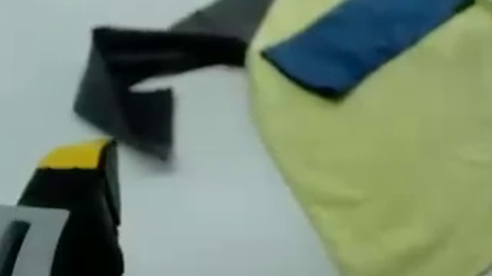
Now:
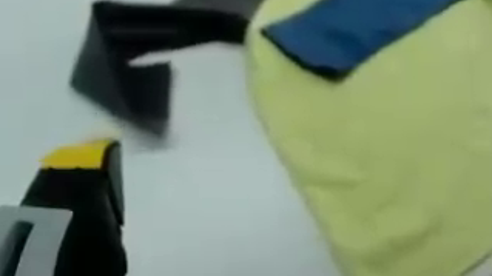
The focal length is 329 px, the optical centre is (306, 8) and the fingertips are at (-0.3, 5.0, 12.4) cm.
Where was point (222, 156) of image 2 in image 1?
[227, 179]
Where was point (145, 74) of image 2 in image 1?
[147, 100]
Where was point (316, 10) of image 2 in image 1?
[315, 29]
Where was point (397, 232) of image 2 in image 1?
[402, 246]
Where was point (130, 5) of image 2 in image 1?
[130, 31]
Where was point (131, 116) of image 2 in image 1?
[134, 140]
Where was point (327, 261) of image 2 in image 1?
out of view
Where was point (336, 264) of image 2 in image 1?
out of view
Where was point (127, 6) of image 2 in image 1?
[127, 33]
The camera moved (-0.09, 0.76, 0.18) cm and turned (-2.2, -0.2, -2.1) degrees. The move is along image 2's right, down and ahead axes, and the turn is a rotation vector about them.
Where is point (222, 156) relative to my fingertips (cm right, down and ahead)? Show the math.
In image 1: (227, 179)
Lens distortion: too large to triangulate
Depth ~ 20.8 cm
Right of the camera ~ -5.9 cm
Down from the camera ~ 10.4 cm
Offset = (right, down, depth) - fingertips = (-5.9, 10.4, 20.8) - (-0.3, 5.0, 12.4) = (-5.6, 5.4, 8.4) cm
Between the fingers? no
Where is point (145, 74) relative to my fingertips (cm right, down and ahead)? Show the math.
In image 1: (147, 100)
Lens distortion: too large to triangulate
Depth ~ 26.5 cm
Right of the camera ~ -14.4 cm
Down from the camera ~ 6.0 cm
Offset = (right, down, depth) - fingertips = (-14.4, 6.0, 26.5) - (-0.3, 5.0, 12.4) = (-14.1, 1.0, 14.1) cm
Between the fingers? no
